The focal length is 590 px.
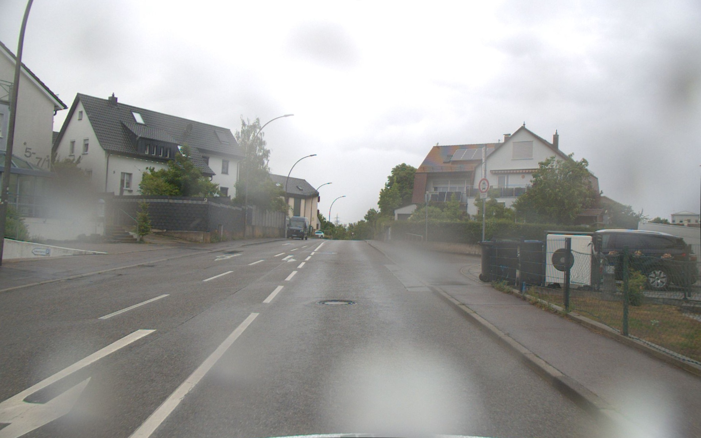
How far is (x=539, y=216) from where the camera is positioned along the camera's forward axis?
39888 millimetres

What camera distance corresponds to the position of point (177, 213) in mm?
37004

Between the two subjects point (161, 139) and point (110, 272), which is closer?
point (110, 272)

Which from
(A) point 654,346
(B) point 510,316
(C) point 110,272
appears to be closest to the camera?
(A) point 654,346

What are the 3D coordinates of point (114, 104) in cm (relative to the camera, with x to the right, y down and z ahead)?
(-2173, -950, 5287)

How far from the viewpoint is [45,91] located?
32497mm

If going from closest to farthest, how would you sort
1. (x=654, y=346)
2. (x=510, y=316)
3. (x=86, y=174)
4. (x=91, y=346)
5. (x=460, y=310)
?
(x=654, y=346) → (x=91, y=346) → (x=510, y=316) → (x=460, y=310) → (x=86, y=174)

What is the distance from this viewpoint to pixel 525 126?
5600 centimetres

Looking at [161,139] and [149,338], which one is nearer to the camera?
[149,338]

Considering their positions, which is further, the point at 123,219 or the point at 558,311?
the point at 123,219

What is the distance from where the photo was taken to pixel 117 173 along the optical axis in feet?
161

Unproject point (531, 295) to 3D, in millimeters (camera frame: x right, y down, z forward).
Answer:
(3319, 1444, 11146)

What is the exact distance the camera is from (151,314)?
962 cm

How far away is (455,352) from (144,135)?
49148 mm

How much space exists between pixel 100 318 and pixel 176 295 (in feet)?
9.43

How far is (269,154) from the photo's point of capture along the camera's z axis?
78214 mm

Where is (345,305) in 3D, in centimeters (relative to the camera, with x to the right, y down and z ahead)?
(-20, 158, 1086)

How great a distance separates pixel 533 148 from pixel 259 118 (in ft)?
122

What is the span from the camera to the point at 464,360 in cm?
667

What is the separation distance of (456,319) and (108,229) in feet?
88.0

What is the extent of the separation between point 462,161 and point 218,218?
104 feet

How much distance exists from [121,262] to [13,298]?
822 centimetres

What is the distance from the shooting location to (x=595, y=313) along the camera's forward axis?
10.2 meters
